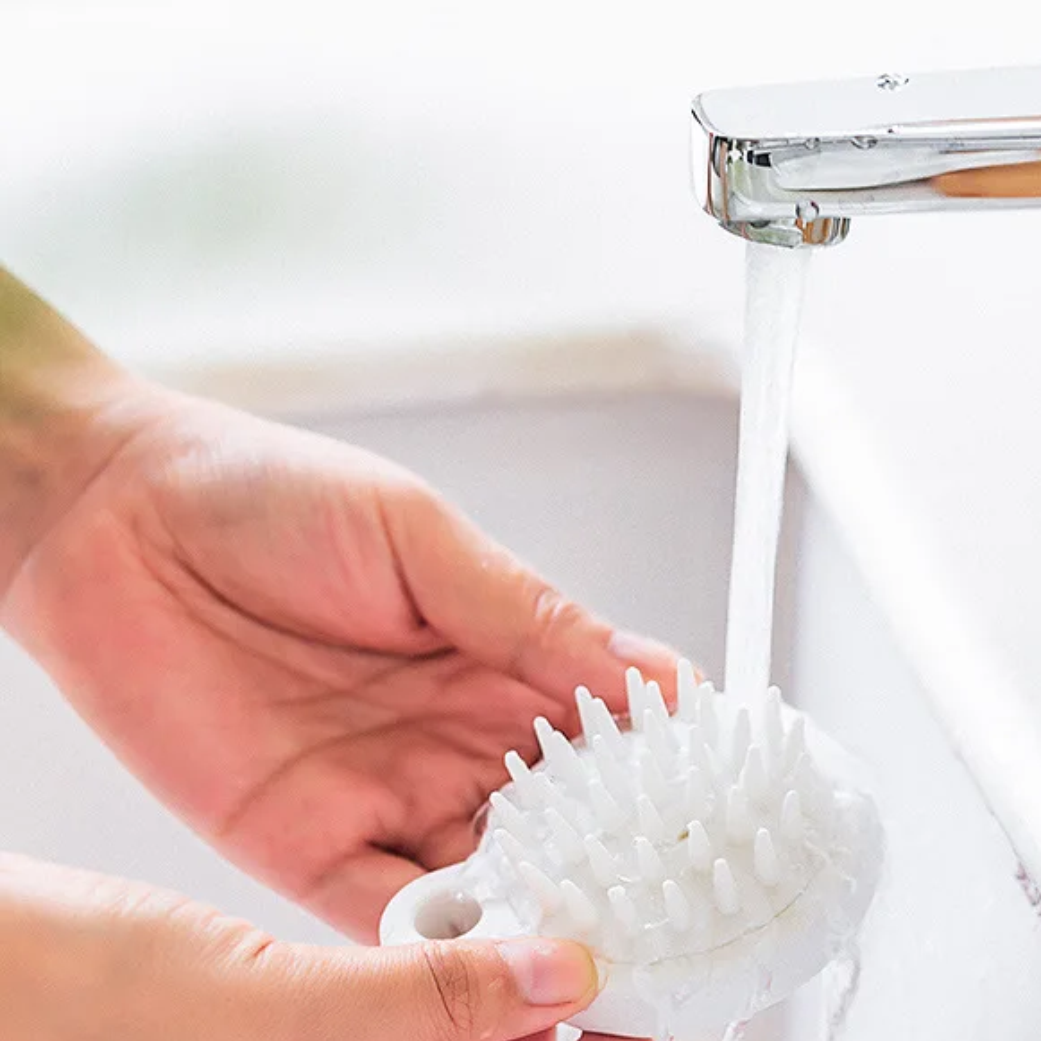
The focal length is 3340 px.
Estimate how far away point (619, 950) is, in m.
0.618
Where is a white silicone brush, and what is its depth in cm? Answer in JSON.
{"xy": [669, 859], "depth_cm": 62.5}
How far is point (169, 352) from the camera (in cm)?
84.9
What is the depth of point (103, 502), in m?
0.772
